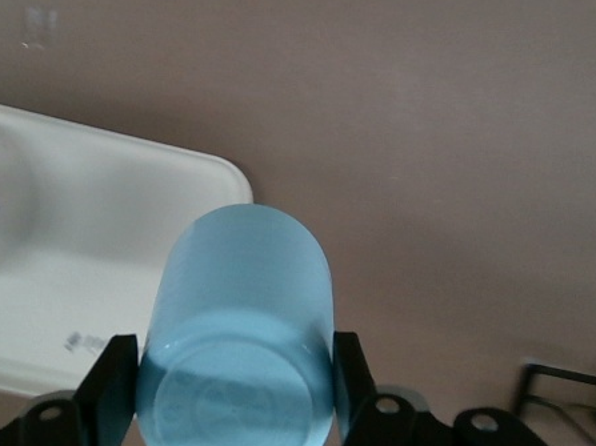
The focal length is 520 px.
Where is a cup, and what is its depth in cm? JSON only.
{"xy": [235, 369], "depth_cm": 13.9}
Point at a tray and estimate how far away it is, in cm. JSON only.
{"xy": [14, 312], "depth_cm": 40.4}
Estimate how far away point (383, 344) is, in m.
0.416
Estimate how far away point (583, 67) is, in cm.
38.8
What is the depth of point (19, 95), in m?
0.380
